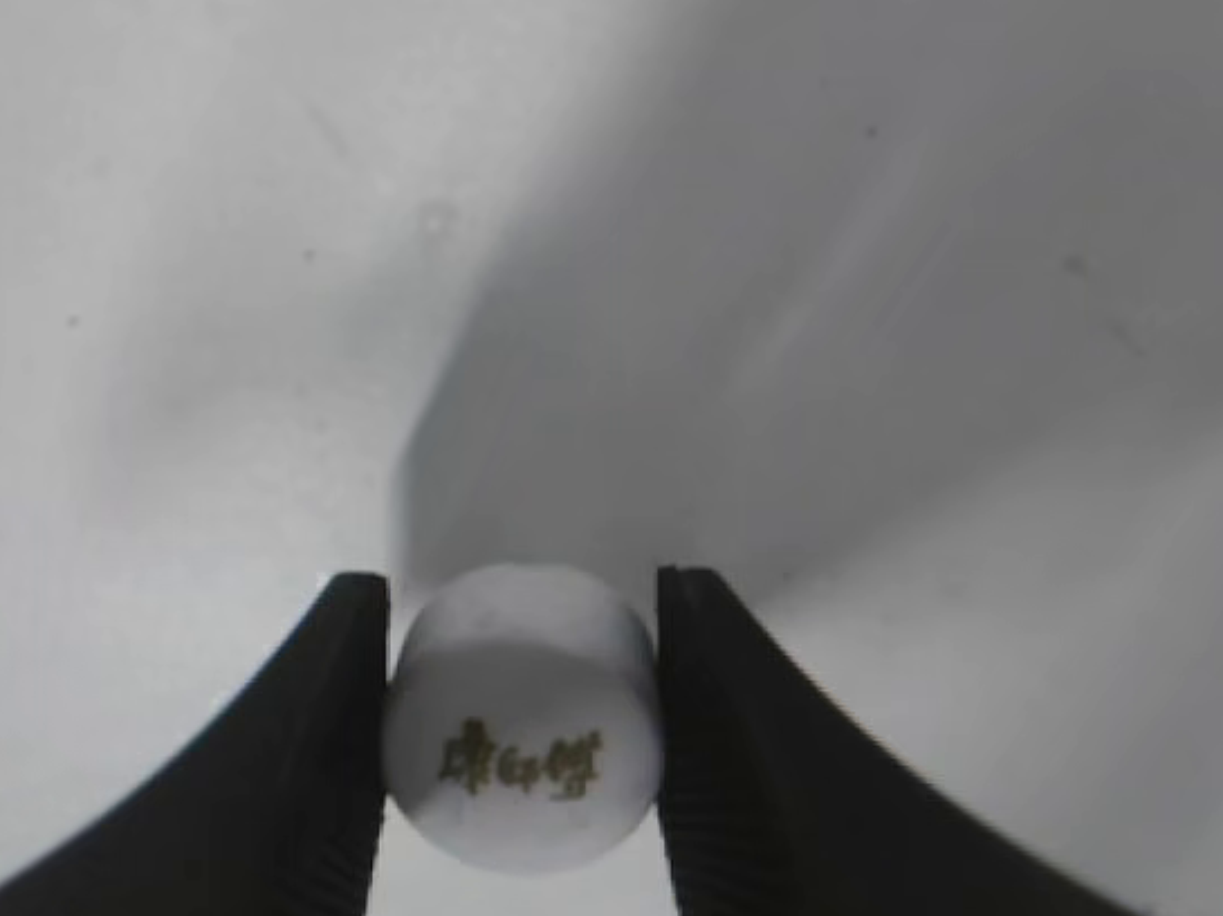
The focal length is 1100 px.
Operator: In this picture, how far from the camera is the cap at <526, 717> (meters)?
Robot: 0.104
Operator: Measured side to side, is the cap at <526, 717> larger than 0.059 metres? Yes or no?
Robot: No
